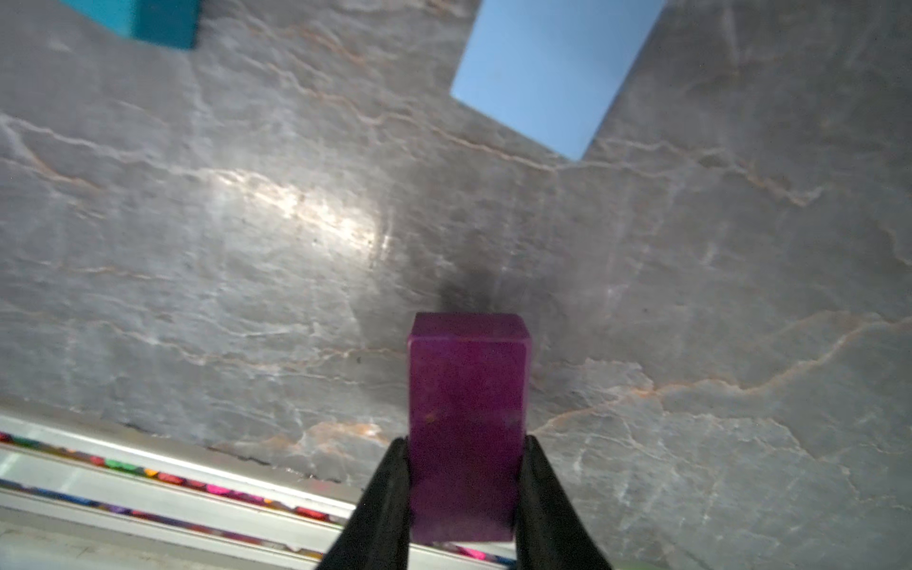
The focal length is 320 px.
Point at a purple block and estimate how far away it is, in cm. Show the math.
Position in the image: (470, 353)
Opposite edges: (410, 427), (524, 428)
Span in the image = sqrt((524 - 410)^2 + (428 - 427)^2) = 114 px
Physical span: about 2.8 cm
Depth = focal length * physical span / span in the image = 320 * 2.8 / 114 = 7.9 cm
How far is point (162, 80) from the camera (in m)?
0.071
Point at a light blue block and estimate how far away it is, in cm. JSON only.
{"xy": [549, 56], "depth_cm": 5.8}
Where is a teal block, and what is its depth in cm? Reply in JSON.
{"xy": [159, 22], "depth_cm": 5.9}
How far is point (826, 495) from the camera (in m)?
0.133
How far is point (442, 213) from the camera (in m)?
0.084
